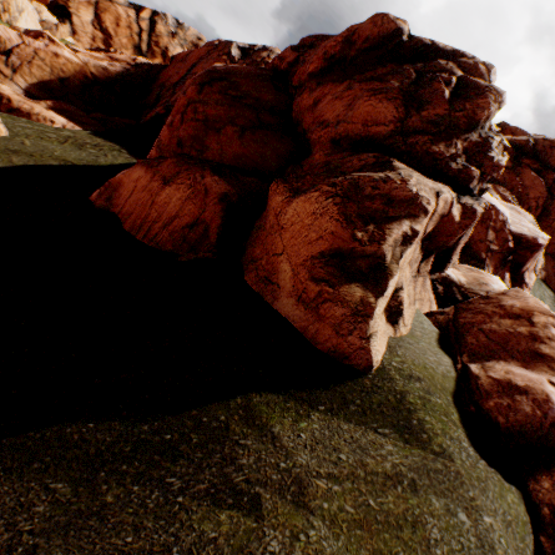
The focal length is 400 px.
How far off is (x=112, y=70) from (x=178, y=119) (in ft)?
80.2

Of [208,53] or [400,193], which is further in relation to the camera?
[208,53]

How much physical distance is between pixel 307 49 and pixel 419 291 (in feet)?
26.4

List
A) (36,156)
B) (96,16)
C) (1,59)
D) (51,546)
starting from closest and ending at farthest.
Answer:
(51,546)
(36,156)
(1,59)
(96,16)

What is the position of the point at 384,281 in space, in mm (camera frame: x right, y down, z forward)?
(1713, 35, 6465)

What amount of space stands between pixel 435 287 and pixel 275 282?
4.50 m

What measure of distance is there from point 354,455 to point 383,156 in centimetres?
577

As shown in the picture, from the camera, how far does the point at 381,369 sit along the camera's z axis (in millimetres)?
5785

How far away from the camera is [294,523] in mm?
3518

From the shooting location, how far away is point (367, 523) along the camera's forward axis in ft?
12.2

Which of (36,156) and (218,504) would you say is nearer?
(218,504)

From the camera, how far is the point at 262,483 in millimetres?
3835

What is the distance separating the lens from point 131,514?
11.7 ft

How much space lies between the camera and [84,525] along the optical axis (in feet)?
11.4

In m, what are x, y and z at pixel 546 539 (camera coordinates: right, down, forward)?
(2.86, 2.77, 4.52)

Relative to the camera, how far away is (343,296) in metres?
6.24

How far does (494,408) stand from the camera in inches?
214

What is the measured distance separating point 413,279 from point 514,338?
7.96 ft

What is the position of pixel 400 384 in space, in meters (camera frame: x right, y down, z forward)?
(1.67, 1.43, 5.55)

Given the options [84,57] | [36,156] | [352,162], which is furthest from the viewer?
[84,57]

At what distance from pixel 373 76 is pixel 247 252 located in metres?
5.26

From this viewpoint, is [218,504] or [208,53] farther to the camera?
[208,53]

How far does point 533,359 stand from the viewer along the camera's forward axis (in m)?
6.47
